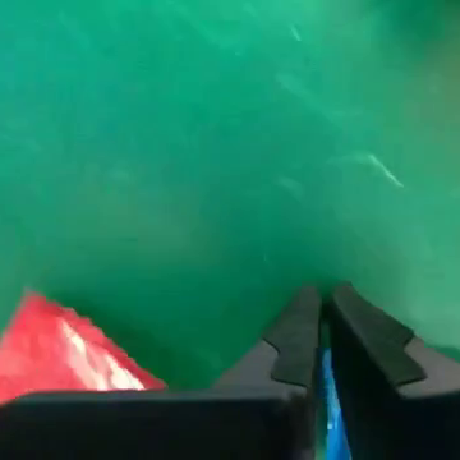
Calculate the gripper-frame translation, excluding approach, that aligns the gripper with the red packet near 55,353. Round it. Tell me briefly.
That's 7 cm to the left and 1 cm down.
